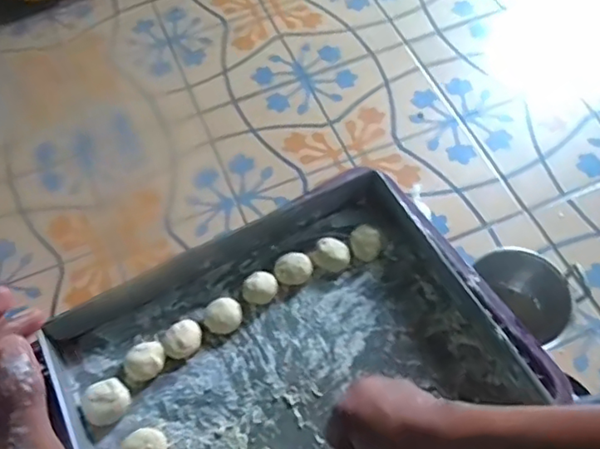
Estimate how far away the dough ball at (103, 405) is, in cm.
64.8
